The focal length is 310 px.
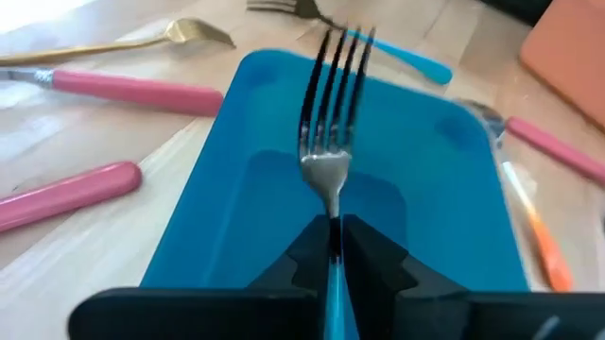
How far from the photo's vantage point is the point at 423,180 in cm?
19.2

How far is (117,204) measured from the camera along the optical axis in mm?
158

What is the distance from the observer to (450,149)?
6.79 inches

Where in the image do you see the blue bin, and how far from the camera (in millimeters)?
(227, 208), 168 millimeters

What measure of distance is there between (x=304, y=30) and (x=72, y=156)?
8.59 inches

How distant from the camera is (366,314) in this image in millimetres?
77

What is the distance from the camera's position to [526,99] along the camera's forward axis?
1.024 feet

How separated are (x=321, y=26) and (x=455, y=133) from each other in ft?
0.630

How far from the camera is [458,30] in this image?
36.7 centimetres

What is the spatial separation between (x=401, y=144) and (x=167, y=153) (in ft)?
0.463

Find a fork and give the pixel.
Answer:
[331,123]

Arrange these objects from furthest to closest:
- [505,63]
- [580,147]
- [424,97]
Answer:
[505,63]
[580,147]
[424,97]

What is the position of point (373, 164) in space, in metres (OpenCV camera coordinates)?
(0.046, -0.006, 0.204)

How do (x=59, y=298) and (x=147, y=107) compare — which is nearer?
(x=59, y=298)

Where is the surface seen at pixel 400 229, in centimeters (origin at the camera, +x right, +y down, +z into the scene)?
(5.9, 3.4, 18.9)

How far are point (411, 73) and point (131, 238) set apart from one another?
0.874 feet

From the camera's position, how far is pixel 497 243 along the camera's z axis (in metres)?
0.125

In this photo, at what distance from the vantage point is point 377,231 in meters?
0.088
